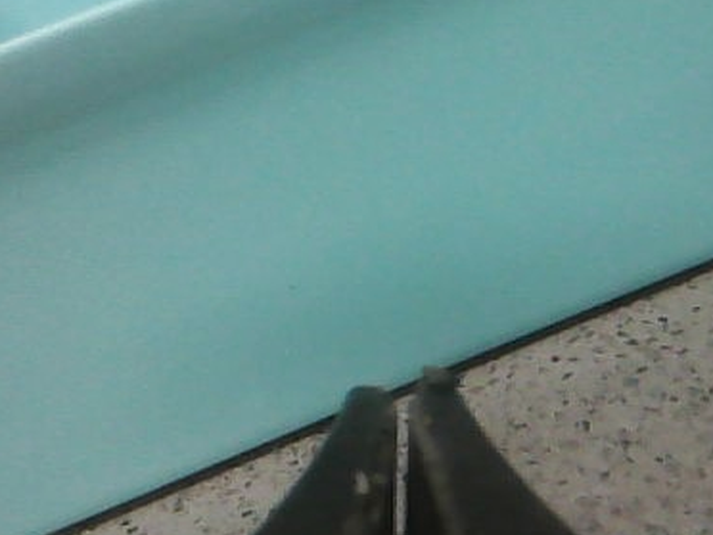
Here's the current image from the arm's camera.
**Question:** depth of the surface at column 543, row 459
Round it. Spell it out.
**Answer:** nineteen centimetres

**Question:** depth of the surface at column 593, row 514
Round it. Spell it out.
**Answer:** seventeen centimetres

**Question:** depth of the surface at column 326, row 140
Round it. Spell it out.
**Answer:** seventeen centimetres

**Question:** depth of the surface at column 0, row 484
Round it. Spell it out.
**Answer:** twenty centimetres

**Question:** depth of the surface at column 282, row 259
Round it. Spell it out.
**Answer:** eighteen centimetres

